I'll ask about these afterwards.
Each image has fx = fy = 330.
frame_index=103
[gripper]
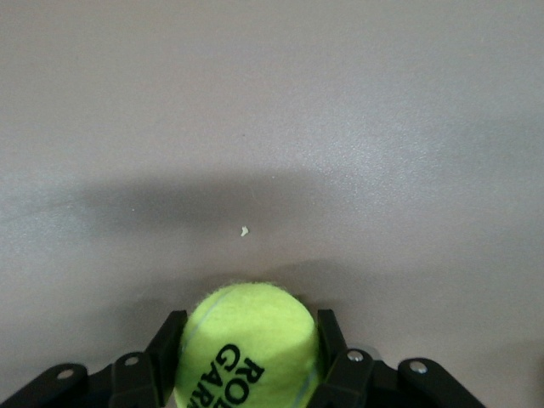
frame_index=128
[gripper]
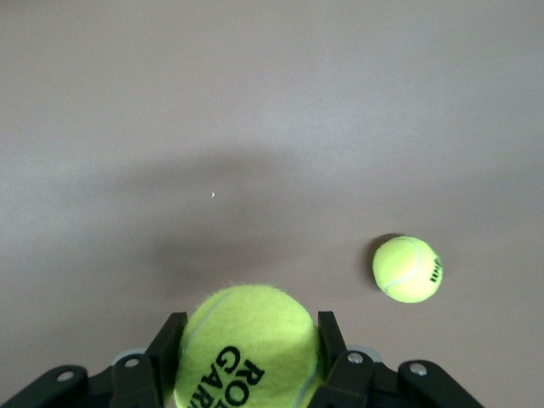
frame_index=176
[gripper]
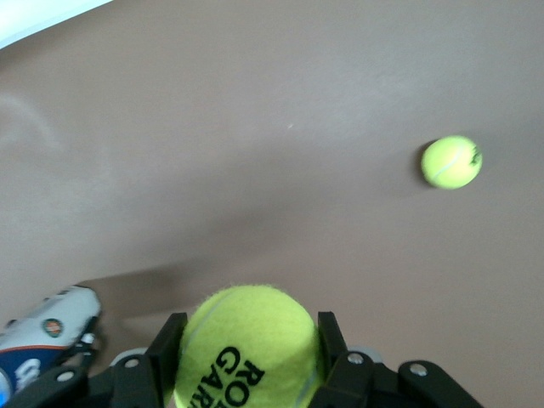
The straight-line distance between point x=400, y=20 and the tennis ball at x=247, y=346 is 465mm.
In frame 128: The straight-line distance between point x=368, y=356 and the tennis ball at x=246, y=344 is 43mm.
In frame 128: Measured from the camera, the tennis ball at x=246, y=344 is 120mm away.
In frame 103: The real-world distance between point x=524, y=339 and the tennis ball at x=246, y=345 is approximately 158mm.
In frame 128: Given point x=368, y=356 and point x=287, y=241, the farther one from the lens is point x=287, y=241.
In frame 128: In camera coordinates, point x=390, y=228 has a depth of 370mm.
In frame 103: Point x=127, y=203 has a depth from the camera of 177mm.
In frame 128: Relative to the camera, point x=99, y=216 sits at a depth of 363mm.
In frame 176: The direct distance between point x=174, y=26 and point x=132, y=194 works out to 252mm.
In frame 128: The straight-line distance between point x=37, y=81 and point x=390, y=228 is 410mm.
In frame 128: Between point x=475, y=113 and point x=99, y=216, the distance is 426mm.
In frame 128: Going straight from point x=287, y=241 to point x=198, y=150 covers 140mm.
